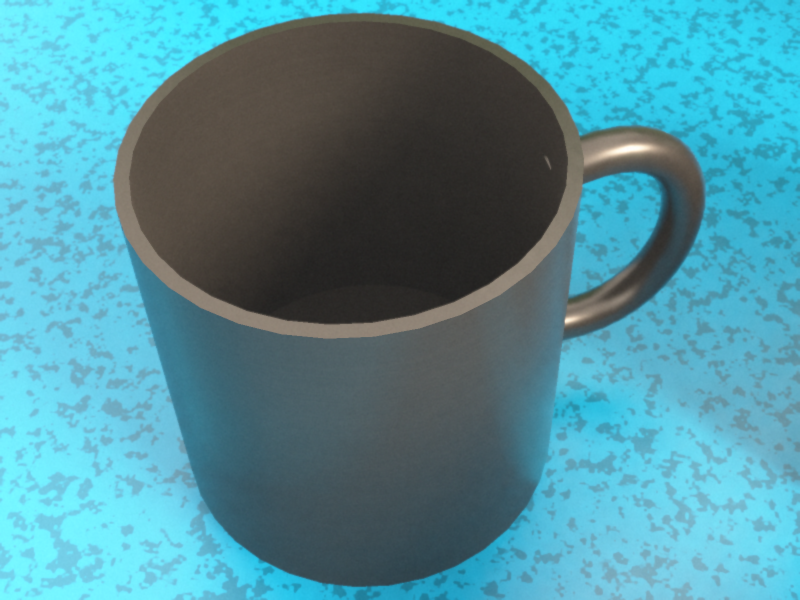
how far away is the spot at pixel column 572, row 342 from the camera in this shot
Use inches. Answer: 12.3 in.
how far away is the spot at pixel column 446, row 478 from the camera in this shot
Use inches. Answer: 9.5 in.
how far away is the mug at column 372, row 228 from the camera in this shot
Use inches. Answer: 12.0 in.
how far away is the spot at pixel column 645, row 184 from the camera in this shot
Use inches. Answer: 13.8 in.
